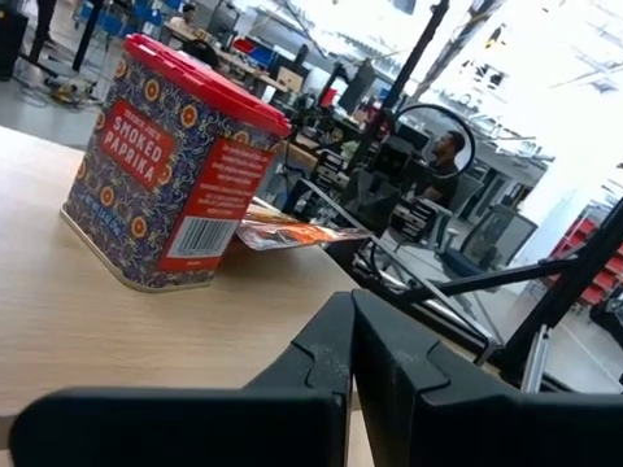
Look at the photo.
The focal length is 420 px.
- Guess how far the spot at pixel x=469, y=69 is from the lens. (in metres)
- Roughly 4.29 meters
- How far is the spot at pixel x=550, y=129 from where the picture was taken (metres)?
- Roughly 4.21 meters
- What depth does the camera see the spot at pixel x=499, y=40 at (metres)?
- Roughly 4.16 meters
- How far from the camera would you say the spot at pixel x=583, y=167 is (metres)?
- Roughly 4.15 meters
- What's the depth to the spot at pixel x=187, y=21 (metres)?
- Roughly 4.31 meters
